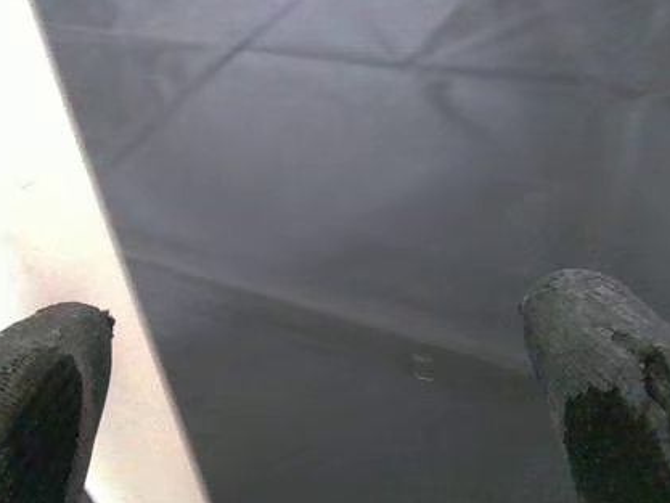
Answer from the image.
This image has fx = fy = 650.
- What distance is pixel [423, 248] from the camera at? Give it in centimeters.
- 27.3 centimeters.
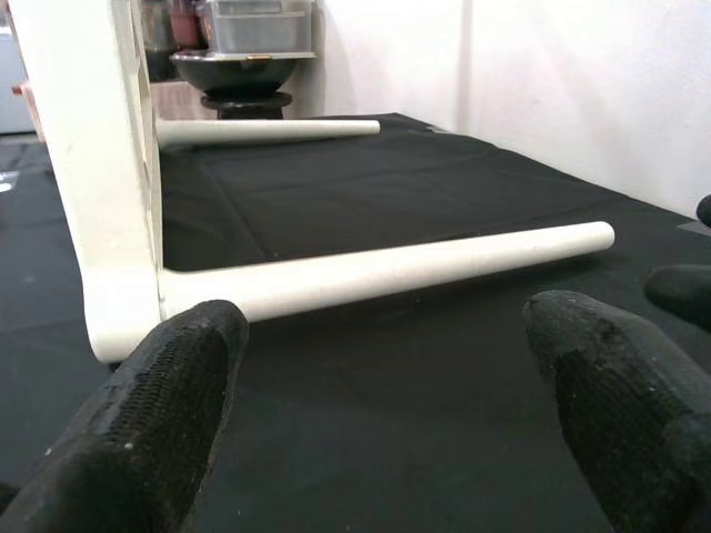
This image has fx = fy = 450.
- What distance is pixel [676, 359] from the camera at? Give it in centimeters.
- 6.7 centimeters.
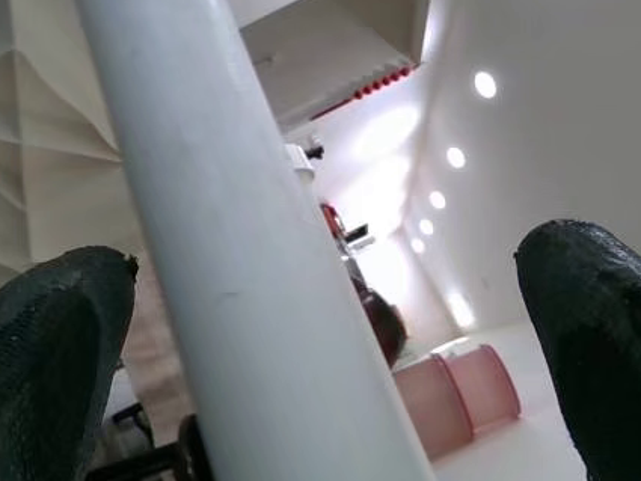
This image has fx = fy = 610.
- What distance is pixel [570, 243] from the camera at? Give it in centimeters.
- 9.1 centimeters.
